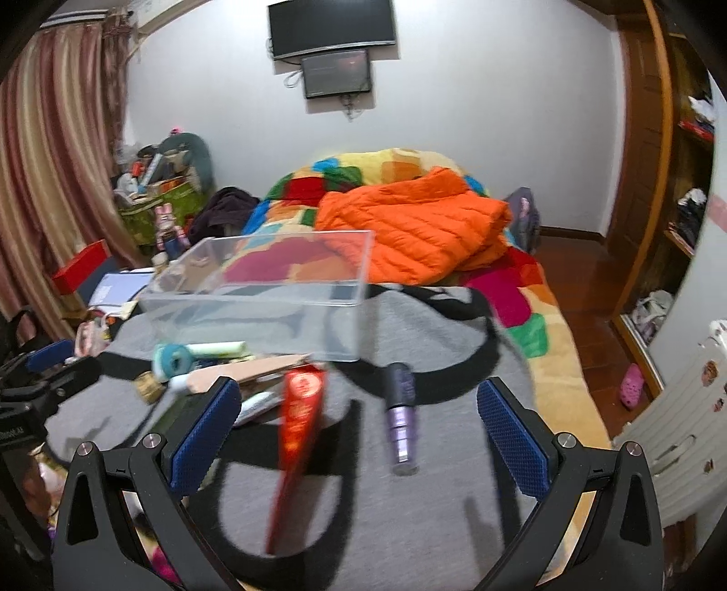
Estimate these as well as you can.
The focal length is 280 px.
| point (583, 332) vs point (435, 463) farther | point (583, 332) |
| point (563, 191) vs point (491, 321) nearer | point (491, 321) |
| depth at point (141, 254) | 160.8 centimetres |
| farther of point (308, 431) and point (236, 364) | point (236, 364) |
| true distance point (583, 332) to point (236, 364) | 153.5 centimetres |
